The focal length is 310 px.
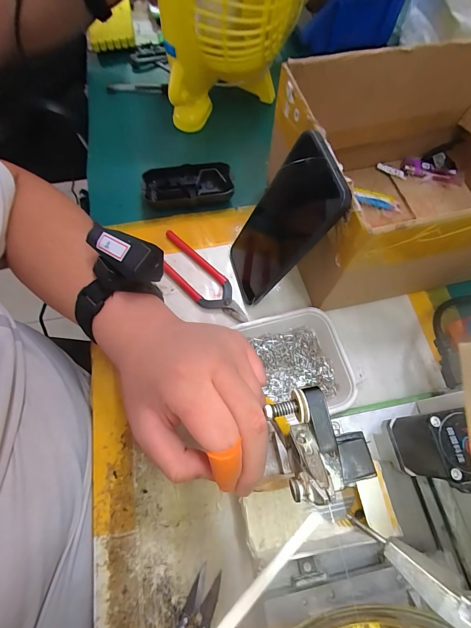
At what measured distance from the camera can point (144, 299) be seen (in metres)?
0.269

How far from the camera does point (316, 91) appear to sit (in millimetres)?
297

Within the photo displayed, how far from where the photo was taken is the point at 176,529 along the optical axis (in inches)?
10.46

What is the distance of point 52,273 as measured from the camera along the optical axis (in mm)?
283

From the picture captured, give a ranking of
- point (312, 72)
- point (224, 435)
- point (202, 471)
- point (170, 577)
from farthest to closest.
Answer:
point (312, 72) > point (170, 577) > point (202, 471) > point (224, 435)

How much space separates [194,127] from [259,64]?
116 millimetres

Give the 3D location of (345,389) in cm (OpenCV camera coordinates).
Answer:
(10.9, 7.4, 30.7)

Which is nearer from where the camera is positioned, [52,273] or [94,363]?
[52,273]

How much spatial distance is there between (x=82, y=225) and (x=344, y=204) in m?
0.251

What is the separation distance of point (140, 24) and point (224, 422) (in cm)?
69.6

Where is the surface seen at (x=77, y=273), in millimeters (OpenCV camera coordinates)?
(-140, -36, 275)

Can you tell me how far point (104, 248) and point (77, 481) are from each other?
211 millimetres

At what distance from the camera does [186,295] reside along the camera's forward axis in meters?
0.347

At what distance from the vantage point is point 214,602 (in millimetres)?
245

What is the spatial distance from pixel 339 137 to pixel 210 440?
356mm

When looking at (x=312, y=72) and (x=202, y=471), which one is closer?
(x=202, y=471)

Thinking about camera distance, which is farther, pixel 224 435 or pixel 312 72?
pixel 312 72

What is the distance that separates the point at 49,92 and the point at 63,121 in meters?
0.061

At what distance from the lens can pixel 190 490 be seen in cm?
27.9

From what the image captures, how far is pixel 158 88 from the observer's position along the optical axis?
0.476 meters

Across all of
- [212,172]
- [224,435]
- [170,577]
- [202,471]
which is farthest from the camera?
[212,172]

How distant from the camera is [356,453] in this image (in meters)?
0.179

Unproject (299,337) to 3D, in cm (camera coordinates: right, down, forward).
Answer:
(6.7, 2.5, 32.5)
